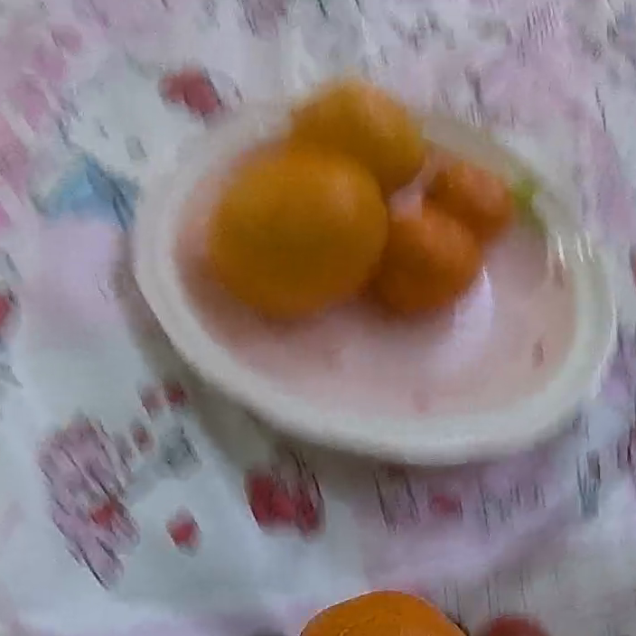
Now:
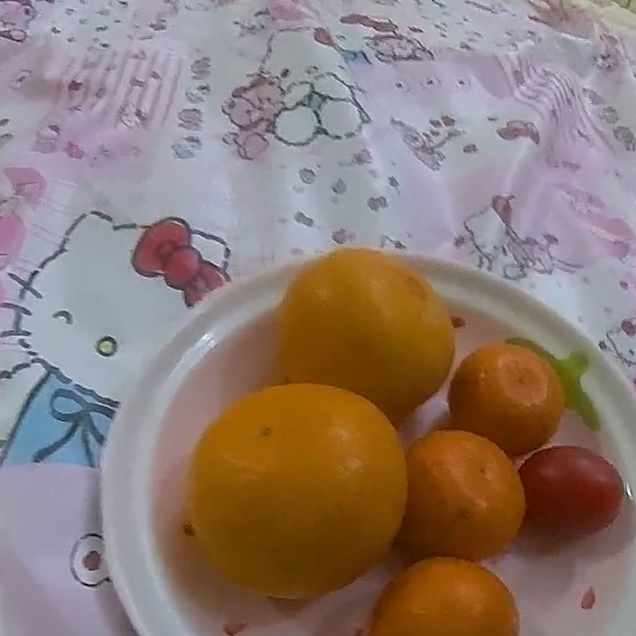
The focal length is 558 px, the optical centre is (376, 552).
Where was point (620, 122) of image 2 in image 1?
[589, 36]
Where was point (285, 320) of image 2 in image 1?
[295, 122]
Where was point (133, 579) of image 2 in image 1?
[154, 288]
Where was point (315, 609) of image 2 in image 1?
[304, 335]
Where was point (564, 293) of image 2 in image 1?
[522, 142]
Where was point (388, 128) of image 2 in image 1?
[380, 20]
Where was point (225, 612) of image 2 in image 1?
[228, 326]
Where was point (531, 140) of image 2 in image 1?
[504, 37]
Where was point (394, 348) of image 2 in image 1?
[381, 141]
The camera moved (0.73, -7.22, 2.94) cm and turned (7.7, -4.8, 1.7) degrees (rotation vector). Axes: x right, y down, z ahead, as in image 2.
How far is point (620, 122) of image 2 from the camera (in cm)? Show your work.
Same point in image 1: (589, 36)
Lens distortion: too large to triangulate
Depth ≈ 29.3 cm
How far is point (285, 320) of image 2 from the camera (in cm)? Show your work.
Same point in image 1: (295, 122)
Lens distortion: too large to triangulate
Depth ≈ 16.8 cm
